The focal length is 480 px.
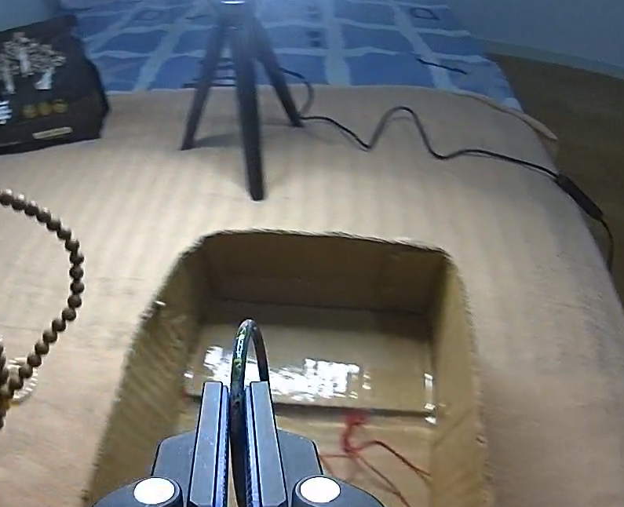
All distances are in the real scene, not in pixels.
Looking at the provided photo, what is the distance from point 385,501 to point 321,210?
252 mm

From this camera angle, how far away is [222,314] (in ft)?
1.07

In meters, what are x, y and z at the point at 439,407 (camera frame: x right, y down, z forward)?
(0.078, 0.090, 0.271)

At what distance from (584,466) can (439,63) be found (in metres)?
0.62

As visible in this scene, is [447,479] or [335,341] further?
[335,341]

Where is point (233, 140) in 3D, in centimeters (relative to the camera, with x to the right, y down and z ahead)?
(-8.2, -12.2, 50.4)

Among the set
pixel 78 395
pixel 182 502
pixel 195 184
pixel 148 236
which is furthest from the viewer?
pixel 195 184

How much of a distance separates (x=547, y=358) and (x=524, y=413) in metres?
0.05

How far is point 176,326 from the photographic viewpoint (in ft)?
0.93

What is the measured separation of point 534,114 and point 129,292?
4.233 feet

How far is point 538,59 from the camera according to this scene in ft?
5.22

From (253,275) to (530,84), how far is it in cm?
147.0

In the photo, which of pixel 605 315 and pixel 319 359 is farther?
pixel 605 315

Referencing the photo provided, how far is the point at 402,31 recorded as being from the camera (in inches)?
31.91

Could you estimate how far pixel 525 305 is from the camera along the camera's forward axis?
13.61 inches

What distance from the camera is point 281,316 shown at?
0.33 meters

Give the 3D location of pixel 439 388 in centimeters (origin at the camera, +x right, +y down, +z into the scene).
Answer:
(7.8, 7.9, 27.5)

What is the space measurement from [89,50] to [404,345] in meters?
0.78

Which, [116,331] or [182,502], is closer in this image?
[182,502]

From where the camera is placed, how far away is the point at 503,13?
1492 mm

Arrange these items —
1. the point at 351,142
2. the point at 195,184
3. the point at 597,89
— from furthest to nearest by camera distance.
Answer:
the point at 597,89 → the point at 351,142 → the point at 195,184

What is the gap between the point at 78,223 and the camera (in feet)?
1.33

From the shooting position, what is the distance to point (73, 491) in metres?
0.23
